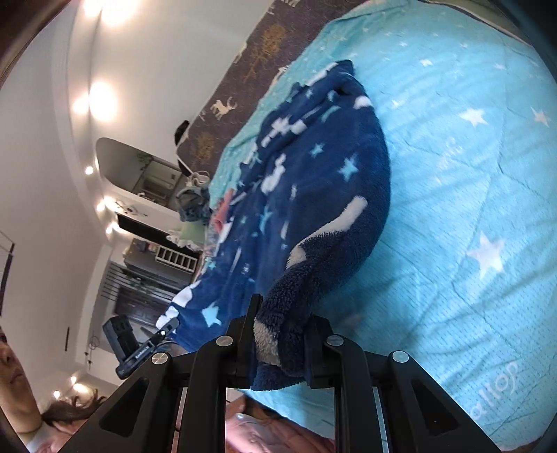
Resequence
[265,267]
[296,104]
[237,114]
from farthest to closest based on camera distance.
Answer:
[237,114]
[296,104]
[265,267]

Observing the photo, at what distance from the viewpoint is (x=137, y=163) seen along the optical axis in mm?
3154

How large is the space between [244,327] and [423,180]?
157 mm

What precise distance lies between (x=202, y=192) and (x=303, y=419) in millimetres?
1576

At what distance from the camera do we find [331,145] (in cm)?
22.5

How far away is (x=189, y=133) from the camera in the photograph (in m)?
1.452

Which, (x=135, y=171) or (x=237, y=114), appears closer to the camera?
(x=237, y=114)

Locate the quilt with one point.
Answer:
[469, 196]

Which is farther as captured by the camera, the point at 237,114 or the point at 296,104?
the point at 237,114

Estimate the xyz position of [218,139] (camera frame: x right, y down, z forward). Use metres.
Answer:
(-0.438, -0.742, 1.366)

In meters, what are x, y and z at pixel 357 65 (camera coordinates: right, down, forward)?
(0.169, -0.391, 0.328)

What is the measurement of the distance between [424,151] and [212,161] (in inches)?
62.45

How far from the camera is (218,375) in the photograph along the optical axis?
0.193ft

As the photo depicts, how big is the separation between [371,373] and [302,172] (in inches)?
9.17

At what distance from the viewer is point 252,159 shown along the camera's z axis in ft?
1.485

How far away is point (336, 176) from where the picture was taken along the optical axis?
0.191 meters

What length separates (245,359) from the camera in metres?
0.069

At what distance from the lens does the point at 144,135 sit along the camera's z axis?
5.311 feet
